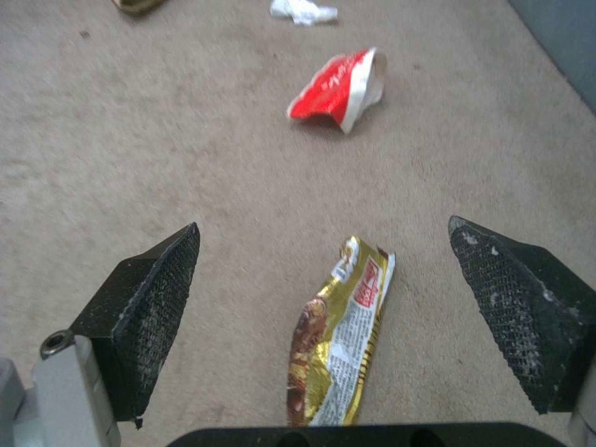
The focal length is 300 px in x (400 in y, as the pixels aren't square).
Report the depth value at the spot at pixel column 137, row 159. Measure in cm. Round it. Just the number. 39
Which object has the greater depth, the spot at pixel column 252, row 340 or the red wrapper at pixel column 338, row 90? red wrapper at pixel column 338, row 90
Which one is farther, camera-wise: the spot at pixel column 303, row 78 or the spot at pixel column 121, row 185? spot at pixel column 303, row 78
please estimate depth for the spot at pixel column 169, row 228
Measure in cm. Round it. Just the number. 34
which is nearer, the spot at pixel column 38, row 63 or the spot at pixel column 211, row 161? spot at pixel column 211, row 161
